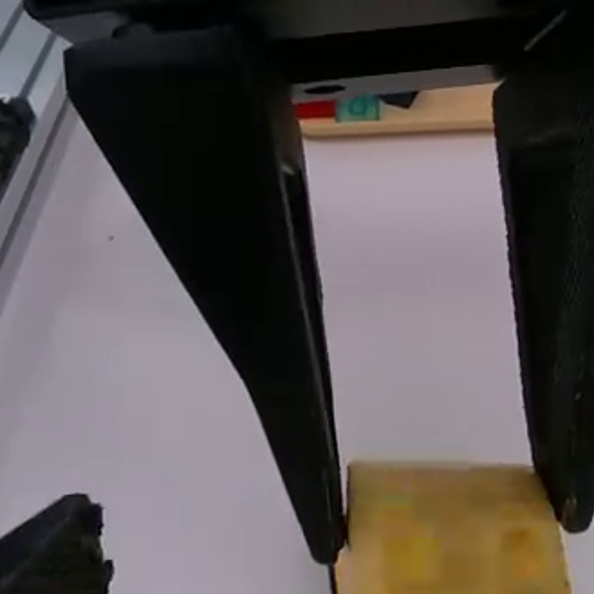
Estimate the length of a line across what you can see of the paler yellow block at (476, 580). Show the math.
True size ≈ 3.2 cm
Edges: (338, 580), (567, 580)
Size in pixels = 567 − 338 = 229 px
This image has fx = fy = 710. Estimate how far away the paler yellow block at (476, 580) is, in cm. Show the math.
Depth = focal length × true size ÷ size in pixels = 710 × 3.2 ÷ 229 = 9.9 cm
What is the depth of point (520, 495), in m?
0.108
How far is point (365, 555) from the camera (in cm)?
10.3
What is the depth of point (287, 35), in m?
0.088
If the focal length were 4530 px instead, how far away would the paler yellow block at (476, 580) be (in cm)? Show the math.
Depth = focal length × true size ÷ size in pixels = 4530 × 3.2 ÷ 229 = 63.3 cm
